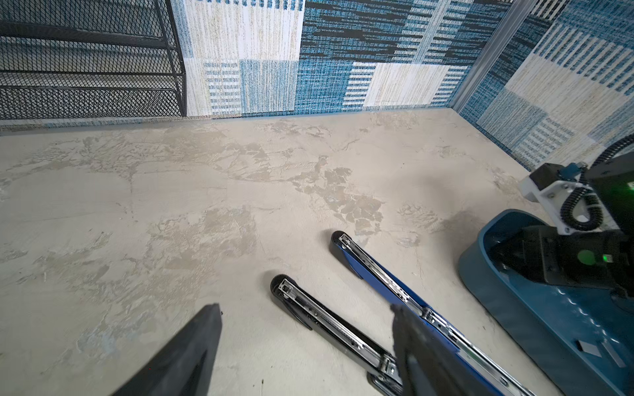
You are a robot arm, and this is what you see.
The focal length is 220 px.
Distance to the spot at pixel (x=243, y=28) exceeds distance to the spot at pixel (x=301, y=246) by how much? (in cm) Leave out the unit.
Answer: 9
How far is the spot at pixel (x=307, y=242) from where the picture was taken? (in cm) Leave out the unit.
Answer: 33
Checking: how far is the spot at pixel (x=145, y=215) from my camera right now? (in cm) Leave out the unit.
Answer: 32
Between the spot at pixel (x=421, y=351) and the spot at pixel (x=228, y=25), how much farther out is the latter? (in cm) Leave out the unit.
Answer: 34
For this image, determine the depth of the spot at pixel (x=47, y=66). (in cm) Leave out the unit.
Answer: 35
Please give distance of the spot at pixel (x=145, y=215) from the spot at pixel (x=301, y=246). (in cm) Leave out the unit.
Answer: 23
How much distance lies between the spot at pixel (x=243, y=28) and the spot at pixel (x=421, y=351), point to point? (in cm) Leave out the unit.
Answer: 51
